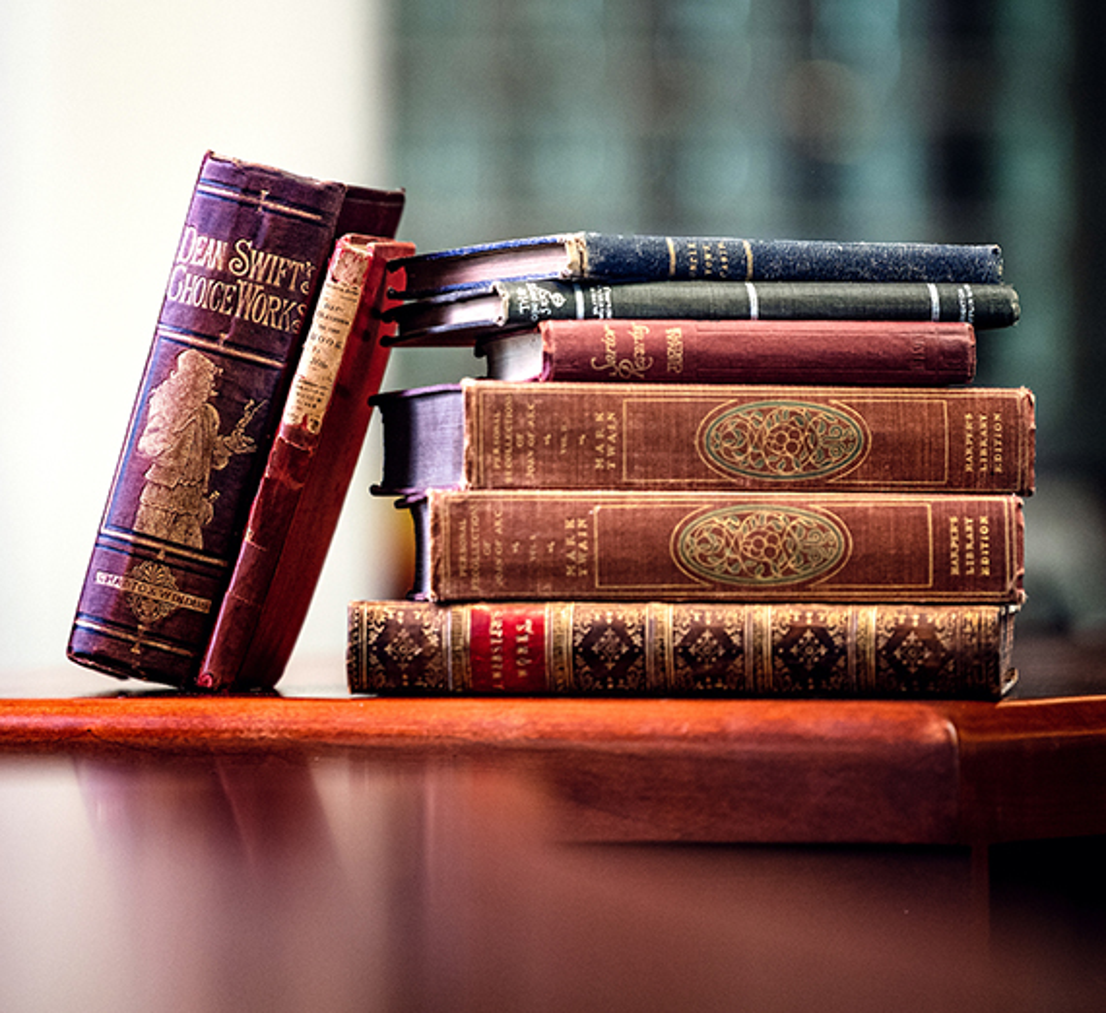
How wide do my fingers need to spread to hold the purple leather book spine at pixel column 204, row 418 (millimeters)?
~47 millimeters
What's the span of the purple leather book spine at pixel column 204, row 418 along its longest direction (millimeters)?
~180 millimeters
